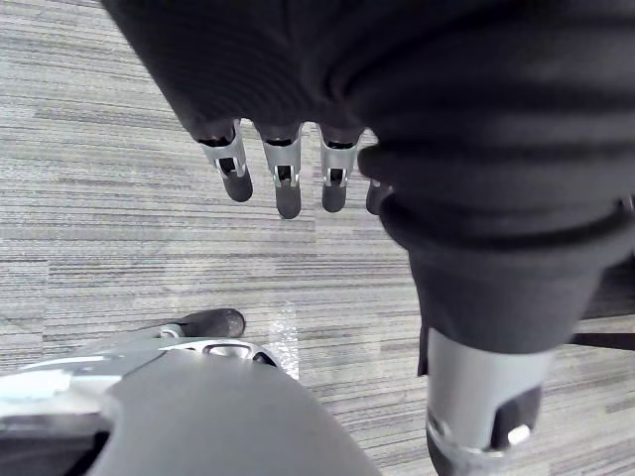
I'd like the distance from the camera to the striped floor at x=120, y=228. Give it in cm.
The depth of the striped floor at x=120, y=228 is 53.2 cm.
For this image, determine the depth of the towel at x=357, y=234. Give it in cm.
I can't find the towel in this picture.
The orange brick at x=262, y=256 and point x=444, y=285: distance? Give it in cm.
This image doesn't seem to have an orange brick in it.
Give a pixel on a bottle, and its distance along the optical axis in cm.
There isn't a bottle in this view.
